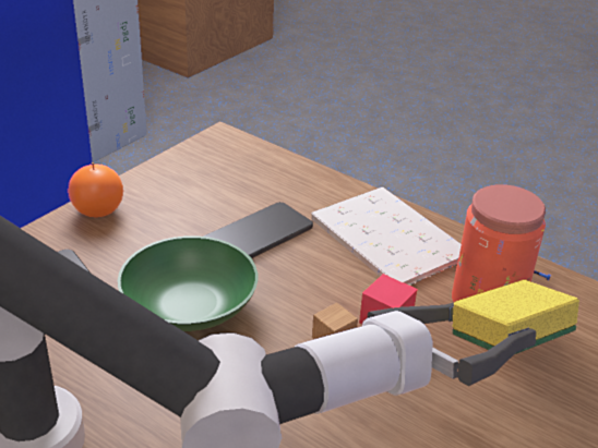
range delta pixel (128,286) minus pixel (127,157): -1.94 m
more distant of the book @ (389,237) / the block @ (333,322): the book
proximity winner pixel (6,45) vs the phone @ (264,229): the phone @ (264,229)
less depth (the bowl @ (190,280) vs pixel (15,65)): the bowl @ (190,280)
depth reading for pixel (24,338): 0.67 m
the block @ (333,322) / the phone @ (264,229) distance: 0.22 m
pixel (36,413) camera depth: 0.74 m
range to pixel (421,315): 0.80 m
